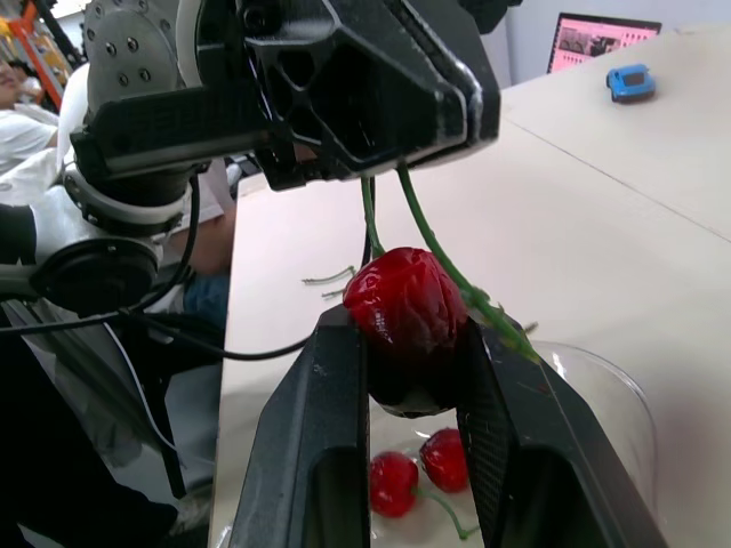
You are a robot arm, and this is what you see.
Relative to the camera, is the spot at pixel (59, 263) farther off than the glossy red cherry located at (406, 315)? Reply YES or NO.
YES
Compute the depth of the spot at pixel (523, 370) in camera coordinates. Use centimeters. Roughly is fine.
Maybe 7 centimeters.
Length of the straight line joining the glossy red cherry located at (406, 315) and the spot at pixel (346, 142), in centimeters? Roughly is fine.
It comes to 3 centimeters.
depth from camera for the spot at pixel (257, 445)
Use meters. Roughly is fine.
Roughly 0.06 meters from the viewpoint.
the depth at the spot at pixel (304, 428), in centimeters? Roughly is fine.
About 6 centimeters from the camera.
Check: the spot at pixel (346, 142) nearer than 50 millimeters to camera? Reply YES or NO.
NO
